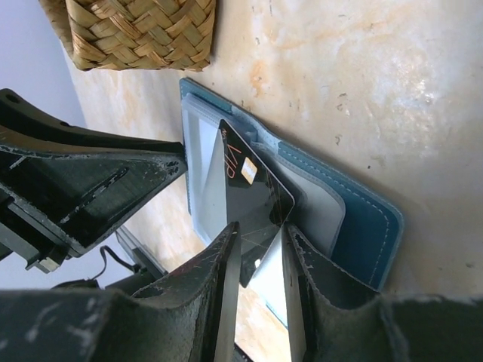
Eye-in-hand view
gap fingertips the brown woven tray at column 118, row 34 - 99 millimeters
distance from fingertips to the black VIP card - 12 millimeters
